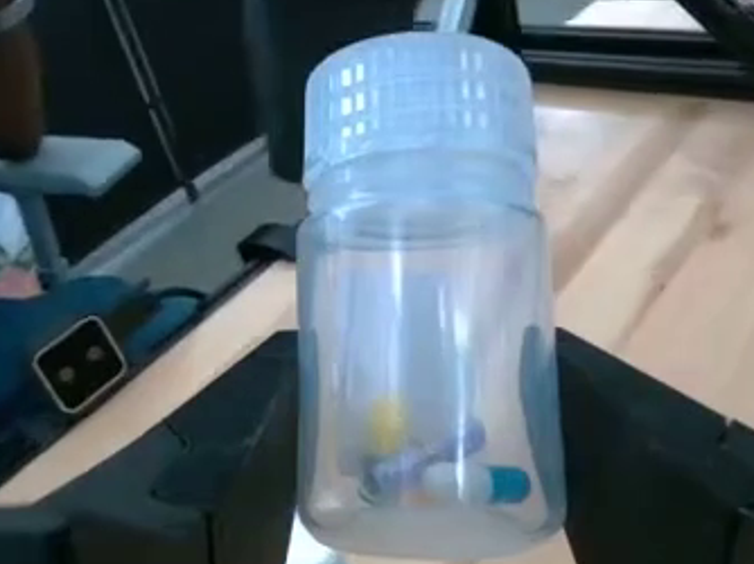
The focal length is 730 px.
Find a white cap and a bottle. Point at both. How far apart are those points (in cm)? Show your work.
White cap: pixel (418, 91), depth ≈ 9.7 cm
Bottle: pixel (434, 483), depth ≈ 8.3 cm
Offset across the image ≈ 4.7 cm
Depth offset = 9.7 - 8.3 = 1.4 cm
Distance = sqrt(offset across the image^2 + depth offset^2) = sqrt(4.7^2 + 1.4^2) = 4.9 cm
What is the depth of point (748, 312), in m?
0.350
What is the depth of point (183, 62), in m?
2.368
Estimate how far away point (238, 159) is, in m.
2.664
